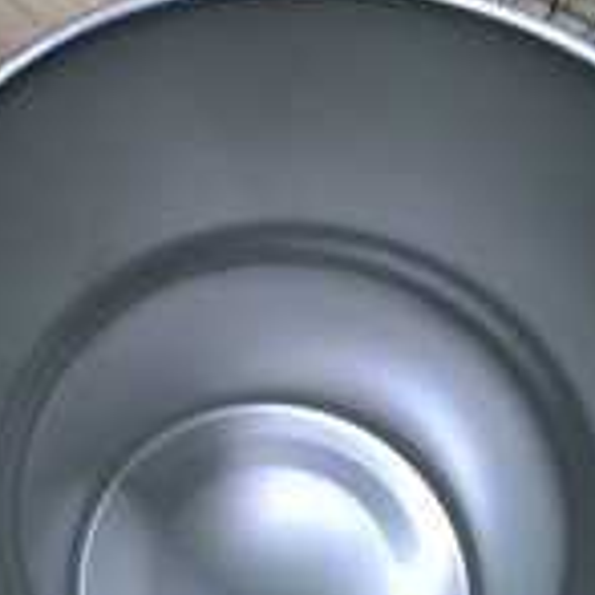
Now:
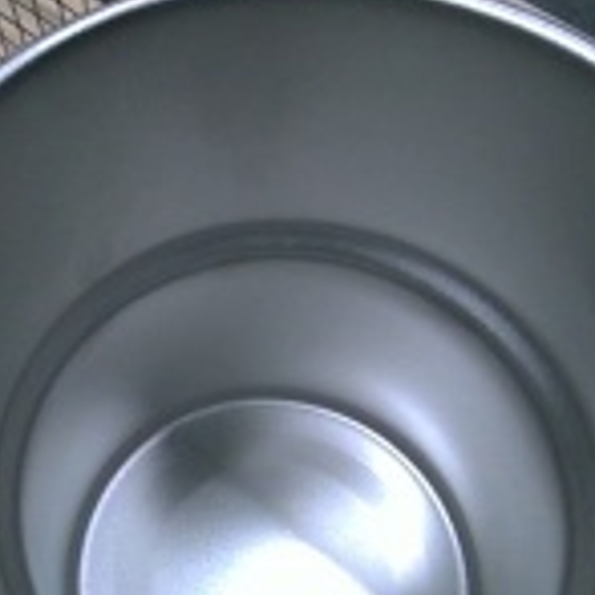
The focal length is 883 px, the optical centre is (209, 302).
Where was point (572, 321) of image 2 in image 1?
moved
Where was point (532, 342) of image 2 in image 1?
moved
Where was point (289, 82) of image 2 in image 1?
moved
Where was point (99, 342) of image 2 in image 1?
moved
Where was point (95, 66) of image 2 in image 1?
on the gripper
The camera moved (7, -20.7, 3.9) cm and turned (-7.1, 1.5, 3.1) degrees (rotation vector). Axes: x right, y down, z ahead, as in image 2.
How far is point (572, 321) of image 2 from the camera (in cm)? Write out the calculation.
Match in image 1: it moved, so can't triangulate
Depth ≈ 9.5 cm
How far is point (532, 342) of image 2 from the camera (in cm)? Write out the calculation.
Match in image 1: it moved, so can't triangulate
Depth ≈ 10.1 cm
